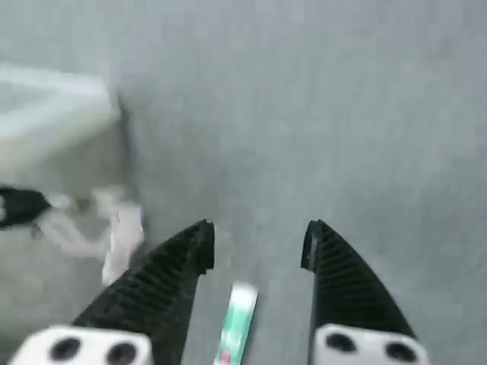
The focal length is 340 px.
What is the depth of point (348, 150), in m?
0.27
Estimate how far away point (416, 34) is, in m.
0.28
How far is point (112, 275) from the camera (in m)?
0.26
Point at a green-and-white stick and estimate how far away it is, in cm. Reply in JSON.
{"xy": [237, 320], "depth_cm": 26.9}
